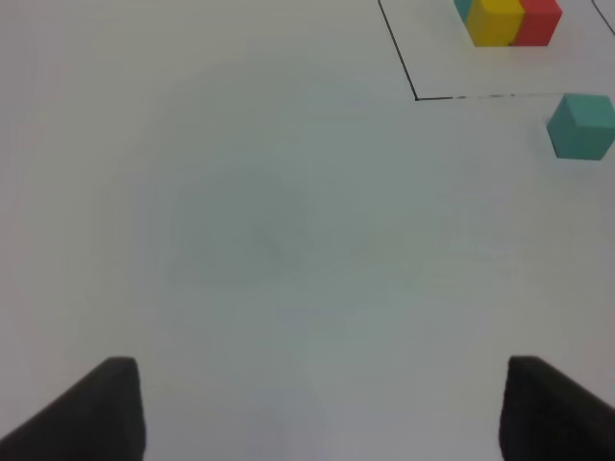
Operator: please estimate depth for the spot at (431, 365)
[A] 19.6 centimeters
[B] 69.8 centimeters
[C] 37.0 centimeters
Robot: [C]
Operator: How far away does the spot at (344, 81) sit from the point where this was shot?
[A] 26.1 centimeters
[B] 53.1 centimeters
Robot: [B]
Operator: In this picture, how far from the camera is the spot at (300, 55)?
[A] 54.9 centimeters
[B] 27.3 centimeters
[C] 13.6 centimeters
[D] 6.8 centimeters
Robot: [A]
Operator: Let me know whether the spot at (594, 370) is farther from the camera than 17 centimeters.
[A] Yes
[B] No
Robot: [A]
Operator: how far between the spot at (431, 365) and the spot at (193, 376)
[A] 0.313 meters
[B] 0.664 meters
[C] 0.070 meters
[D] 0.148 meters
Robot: [D]
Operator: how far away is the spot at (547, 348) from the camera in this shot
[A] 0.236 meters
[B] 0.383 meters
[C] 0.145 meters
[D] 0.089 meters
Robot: [B]
